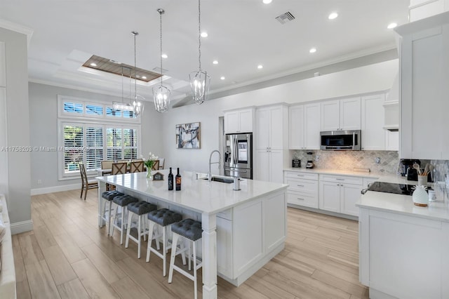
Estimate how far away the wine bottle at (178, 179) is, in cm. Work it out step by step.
Endpoints: (178, 167), (178, 190)
Real size ≈ 28.1 cm
Size in pixels = 190 − 167 = 23 px
Focal length ≈ 210 px
Distance = focal length × real size / size in pixels = 210 × 28.1 / 23 = 256.6 cm
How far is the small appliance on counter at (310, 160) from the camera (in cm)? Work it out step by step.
Endpoints: (310, 151), (310, 169)
Real size ≈ 40.1 cm
Size in pixels = 169 − 151 = 18 px
Distance = focal length × real size / size in pixels = 210 × 40.1 / 18 = 467.8 cm
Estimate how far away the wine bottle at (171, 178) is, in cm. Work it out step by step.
Endpoints: (170, 167), (170, 190)
Real size ≈ 28.8 cm
Size in pixels = 190 − 167 = 23 px
Distance = focal length × real size / size in pixels = 210 × 28.8 / 23 = 263.0 cm
